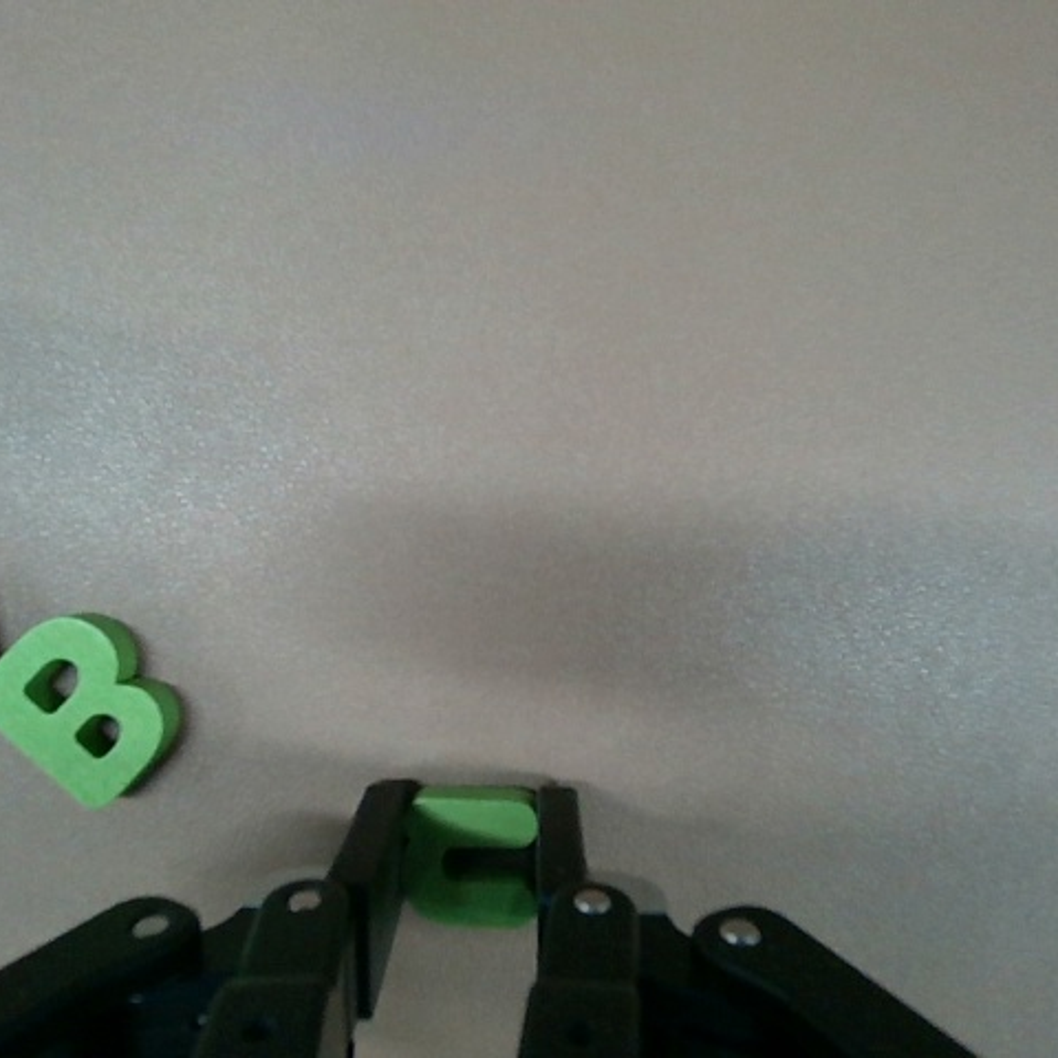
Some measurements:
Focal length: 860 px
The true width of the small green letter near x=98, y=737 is 0.03 meters.
